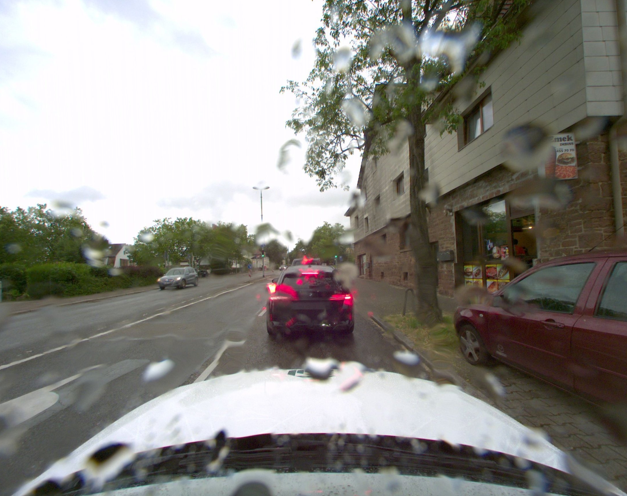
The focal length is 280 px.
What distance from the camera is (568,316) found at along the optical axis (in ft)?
8.12

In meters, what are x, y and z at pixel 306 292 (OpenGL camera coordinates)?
(-0.14, -0.85, -5.36)

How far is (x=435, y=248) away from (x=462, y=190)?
356 cm

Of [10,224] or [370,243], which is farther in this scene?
[10,224]

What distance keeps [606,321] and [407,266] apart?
12.1 metres

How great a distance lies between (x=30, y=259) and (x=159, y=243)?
18772mm

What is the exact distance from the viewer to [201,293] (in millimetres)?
15700

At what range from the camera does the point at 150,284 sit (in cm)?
2586

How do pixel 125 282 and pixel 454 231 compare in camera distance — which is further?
pixel 125 282

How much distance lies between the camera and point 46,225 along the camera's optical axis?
169 ft

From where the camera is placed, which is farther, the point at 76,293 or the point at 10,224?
the point at 10,224

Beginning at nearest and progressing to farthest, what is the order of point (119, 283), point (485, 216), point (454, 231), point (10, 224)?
point (485, 216) < point (454, 231) < point (119, 283) < point (10, 224)

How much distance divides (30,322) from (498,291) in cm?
1229

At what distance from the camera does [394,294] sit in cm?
1186

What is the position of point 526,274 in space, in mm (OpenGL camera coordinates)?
(2255, -289, -3015)

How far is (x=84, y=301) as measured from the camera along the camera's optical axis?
14.3 m

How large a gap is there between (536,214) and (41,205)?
70418 mm

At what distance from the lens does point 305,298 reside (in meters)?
5.34

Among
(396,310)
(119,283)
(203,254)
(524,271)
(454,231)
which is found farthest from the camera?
(203,254)

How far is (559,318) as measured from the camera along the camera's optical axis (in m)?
2.54

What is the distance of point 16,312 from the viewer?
440 inches

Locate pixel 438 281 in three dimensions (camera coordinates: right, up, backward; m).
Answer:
(4.84, -1.31, -10.92)

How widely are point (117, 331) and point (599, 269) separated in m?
8.35
